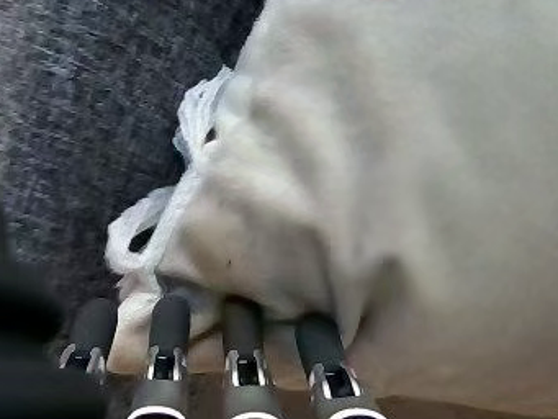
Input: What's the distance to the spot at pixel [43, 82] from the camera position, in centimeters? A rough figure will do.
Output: Its depth is about 17 centimeters.
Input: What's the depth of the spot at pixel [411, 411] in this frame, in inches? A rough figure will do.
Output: Close to 17 inches.
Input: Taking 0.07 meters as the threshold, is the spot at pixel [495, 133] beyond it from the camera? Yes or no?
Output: Yes.
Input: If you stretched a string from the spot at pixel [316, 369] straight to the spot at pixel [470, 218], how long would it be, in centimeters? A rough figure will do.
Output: 6 centimeters
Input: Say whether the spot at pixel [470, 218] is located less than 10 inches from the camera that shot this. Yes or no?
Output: Yes.
